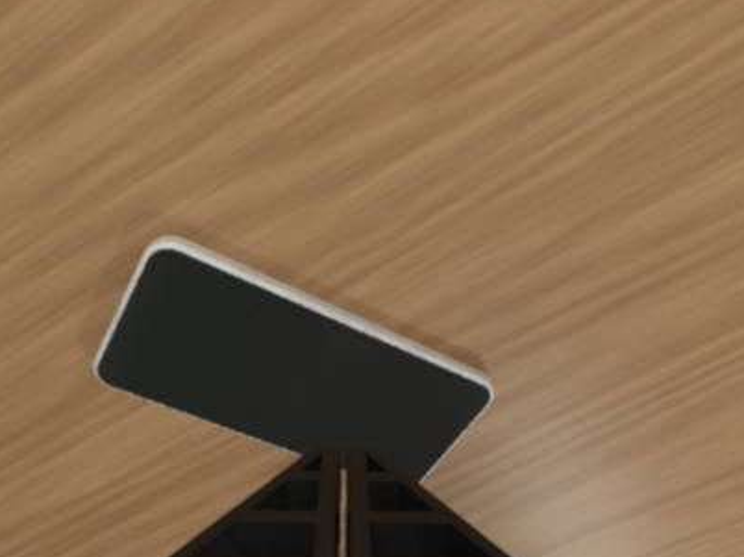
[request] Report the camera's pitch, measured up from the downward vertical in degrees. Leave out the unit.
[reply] 32
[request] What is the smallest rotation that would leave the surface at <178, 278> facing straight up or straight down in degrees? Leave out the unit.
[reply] 0
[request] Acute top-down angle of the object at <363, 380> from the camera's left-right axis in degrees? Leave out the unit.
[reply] 31
